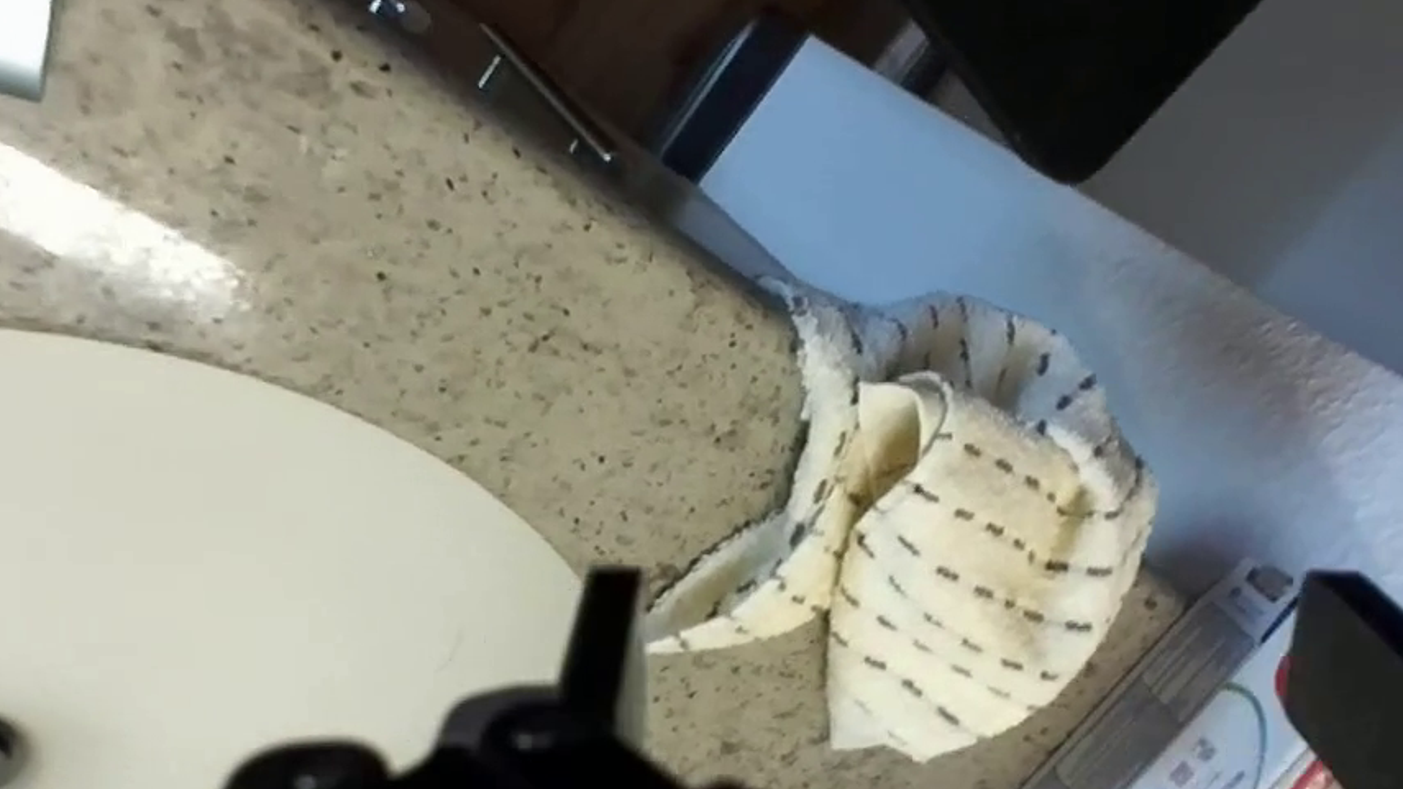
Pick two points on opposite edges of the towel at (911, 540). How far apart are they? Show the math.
True size ≈ 20.0 cm
Edge pixels: (834, 746), (998, 310)
Size in the image = √((998 − 834)² + (746 − 310)²) = 466 px
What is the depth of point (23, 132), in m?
0.294
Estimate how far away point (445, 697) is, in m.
0.454
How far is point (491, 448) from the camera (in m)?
0.395
